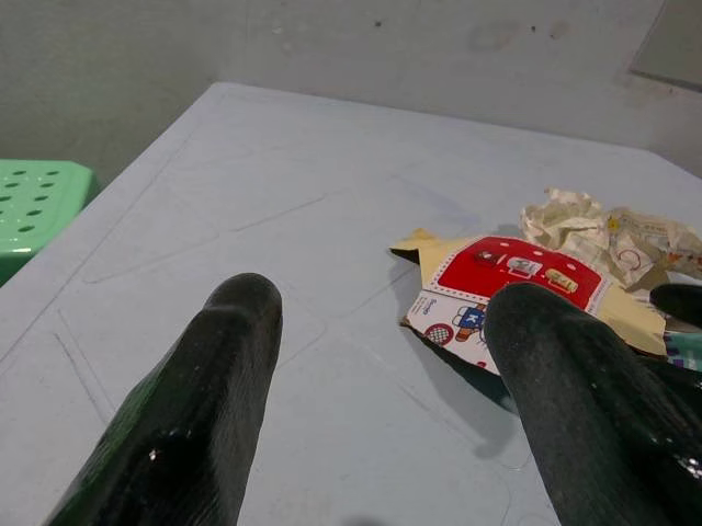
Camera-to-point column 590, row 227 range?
33.8cm
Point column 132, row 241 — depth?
27.9cm
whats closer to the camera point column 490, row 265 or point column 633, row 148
point column 490, row 265
